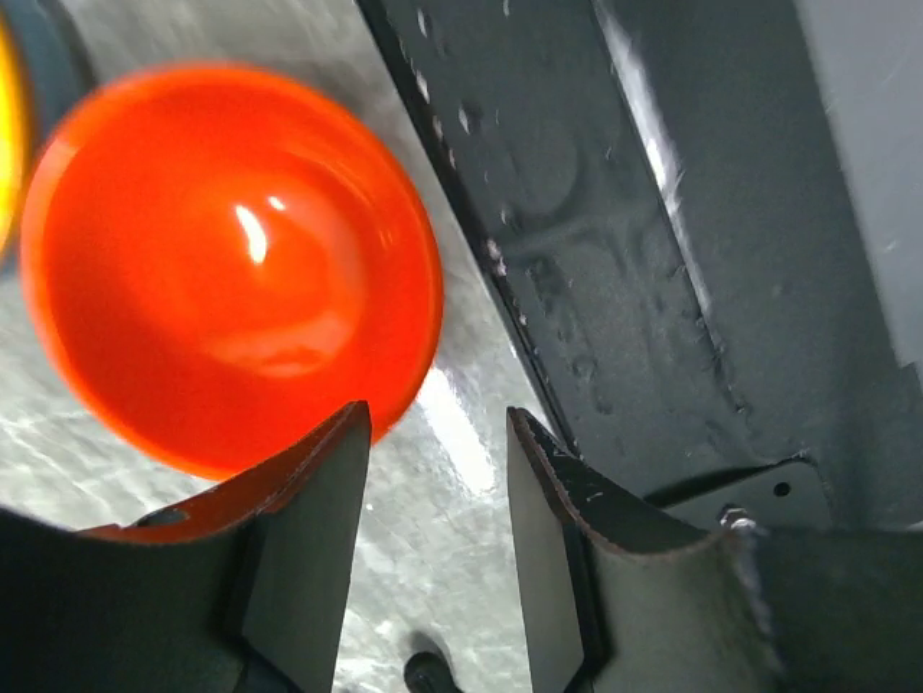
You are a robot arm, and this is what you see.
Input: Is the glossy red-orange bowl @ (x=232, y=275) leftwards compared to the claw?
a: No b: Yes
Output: b
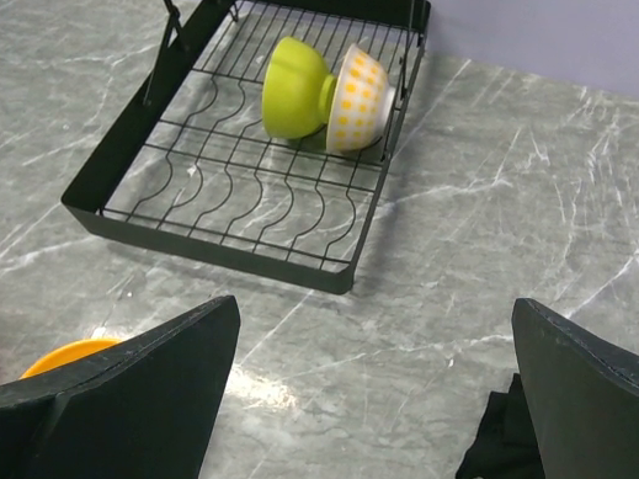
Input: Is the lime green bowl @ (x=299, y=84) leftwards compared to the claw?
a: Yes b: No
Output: a
